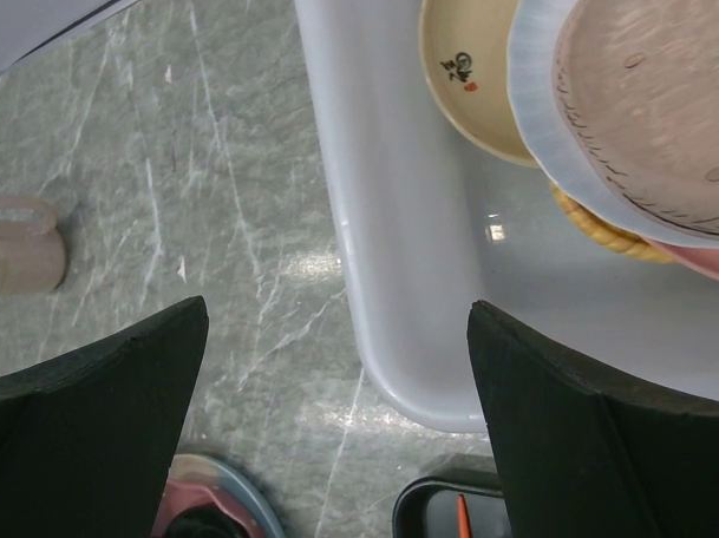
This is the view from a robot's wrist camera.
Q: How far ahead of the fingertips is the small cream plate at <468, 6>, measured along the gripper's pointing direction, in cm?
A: About 20 centimeters.
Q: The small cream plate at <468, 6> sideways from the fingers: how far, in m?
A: About 0.07 meters right.
